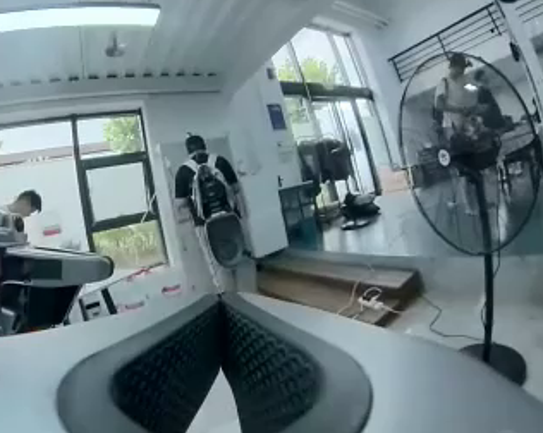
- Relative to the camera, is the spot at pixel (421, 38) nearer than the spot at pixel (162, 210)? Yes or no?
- No
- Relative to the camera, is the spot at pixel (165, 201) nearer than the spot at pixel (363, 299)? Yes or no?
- No
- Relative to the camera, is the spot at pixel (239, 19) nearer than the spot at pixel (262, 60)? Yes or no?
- Yes
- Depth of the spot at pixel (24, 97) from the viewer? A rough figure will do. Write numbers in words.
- One hundred ninety-eight centimetres
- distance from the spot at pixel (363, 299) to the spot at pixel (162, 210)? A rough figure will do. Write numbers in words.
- Two hundred forty-four centimetres
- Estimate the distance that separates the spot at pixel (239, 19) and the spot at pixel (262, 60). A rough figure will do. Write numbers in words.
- Sixty-four centimetres
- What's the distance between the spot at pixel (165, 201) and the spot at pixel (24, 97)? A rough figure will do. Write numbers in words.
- Two hundred twenty-two centimetres
